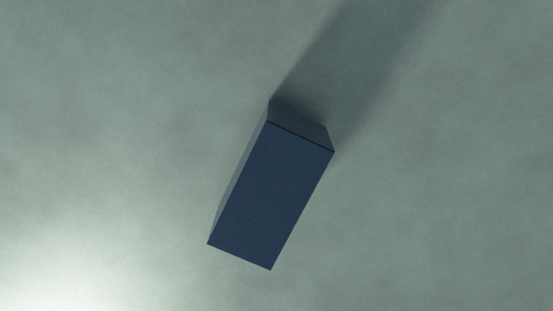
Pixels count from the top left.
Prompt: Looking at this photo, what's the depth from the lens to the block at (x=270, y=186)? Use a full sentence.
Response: From where the picture was taken, the block at (x=270, y=186) is about 26.3 cm away.

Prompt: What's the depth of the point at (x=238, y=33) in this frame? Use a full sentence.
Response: The picture puts the point at (x=238, y=33) at a depth of 29.2 cm.

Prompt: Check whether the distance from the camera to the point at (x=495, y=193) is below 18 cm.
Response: No

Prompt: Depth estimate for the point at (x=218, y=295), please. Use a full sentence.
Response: The point at (x=218, y=295) appears at a camera distance of 35.2 cm.

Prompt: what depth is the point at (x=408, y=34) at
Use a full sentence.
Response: In camera coordinates, the point at (x=408, y=34) has a depth of 29.1 cm.

